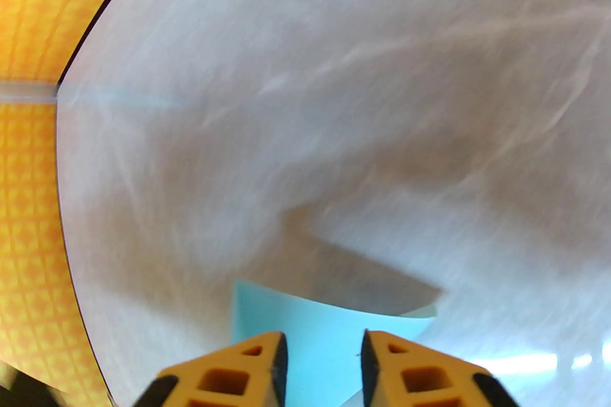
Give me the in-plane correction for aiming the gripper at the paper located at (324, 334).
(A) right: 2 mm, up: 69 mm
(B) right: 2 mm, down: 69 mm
B
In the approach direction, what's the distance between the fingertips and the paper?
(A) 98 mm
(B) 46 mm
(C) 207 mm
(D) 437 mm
B
